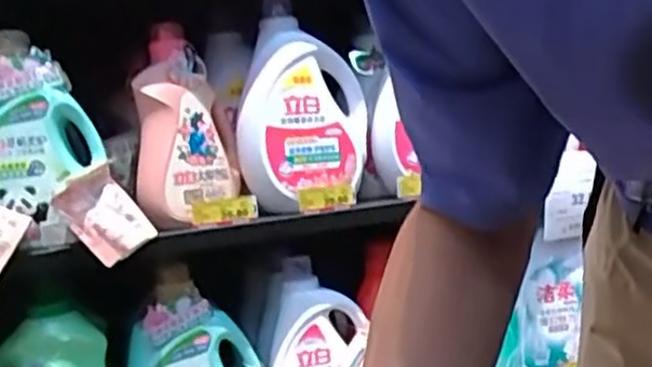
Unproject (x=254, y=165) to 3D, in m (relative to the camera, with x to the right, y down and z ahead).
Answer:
(-0.108, -0.027, 1.179)

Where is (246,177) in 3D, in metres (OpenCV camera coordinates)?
(-0.121, -0.009, 1.187)

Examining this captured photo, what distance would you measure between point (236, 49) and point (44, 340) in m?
0.575

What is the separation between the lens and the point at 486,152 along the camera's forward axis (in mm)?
381

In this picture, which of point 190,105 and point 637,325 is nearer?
point 637,325

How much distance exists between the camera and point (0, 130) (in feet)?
3.405

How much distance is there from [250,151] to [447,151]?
79.9 centimetres

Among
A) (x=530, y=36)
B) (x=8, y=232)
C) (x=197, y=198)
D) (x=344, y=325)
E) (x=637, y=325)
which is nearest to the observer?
(x=530, y=36)

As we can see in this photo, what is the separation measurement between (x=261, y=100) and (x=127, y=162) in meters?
0.231

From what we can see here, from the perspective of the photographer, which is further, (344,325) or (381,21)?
(344,325)

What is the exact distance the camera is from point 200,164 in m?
1.161

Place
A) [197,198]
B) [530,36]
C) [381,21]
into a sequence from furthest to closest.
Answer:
[197,198]
[381,21]
[530,36]

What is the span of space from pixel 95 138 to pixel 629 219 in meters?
0.825

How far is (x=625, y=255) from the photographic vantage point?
1.602 feet

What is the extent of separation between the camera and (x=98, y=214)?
1028mm

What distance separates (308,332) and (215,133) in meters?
0.342

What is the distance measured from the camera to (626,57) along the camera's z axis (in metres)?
0.294

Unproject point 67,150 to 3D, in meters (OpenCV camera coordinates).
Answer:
(-0.355, -0.045, 1.080)

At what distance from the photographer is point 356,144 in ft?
4.130

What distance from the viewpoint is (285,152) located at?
3.883ft

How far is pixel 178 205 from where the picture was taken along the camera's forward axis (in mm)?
1120

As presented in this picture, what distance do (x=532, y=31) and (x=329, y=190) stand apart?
89.5cm

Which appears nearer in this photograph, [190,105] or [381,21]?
[381,21]
